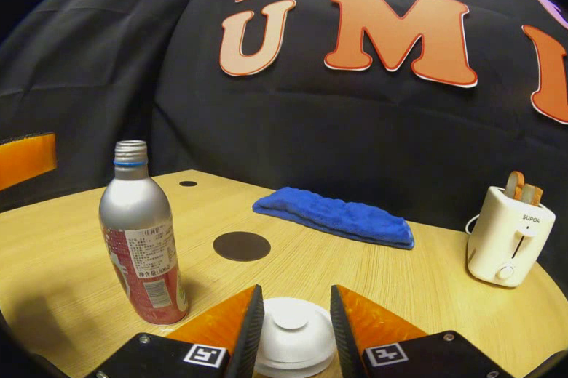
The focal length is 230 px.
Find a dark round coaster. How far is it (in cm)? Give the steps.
Location: (238, 245)
Edge pixels: (213, 246), (270, 246)
Apparent size = 270 - 213 = 57 px
Physical size ≈ 9.9 cm
Distance from the camera = focal length · physical size / apparent size = 230 · 9.9 / 57 = 39.9 cm
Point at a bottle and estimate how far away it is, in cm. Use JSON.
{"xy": [135, 212], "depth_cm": 13.6}
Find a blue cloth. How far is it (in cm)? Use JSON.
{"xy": [355, 221], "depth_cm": 48.8}
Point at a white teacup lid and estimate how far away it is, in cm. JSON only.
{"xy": [296, 336], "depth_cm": 13.4}
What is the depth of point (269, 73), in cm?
61.5
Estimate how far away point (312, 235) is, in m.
0.46
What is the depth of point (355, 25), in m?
0.45
